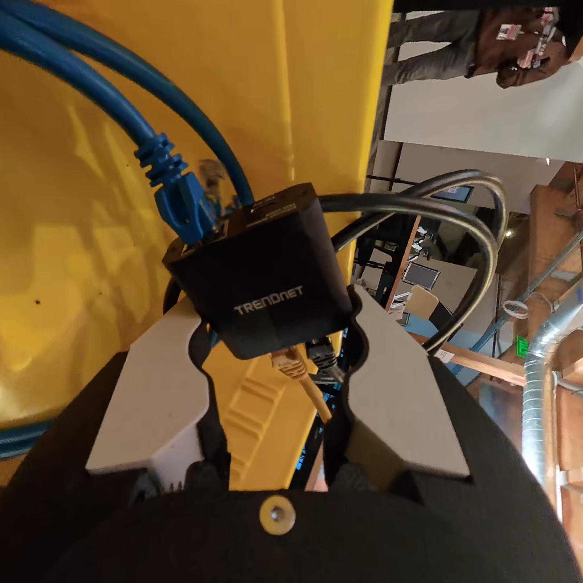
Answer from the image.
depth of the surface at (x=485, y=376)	16 feet
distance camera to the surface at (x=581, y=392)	12 feet
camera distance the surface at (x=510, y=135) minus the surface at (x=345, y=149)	12 feet
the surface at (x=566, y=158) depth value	13 feet
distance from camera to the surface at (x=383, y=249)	11 feet
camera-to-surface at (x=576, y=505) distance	10 feet
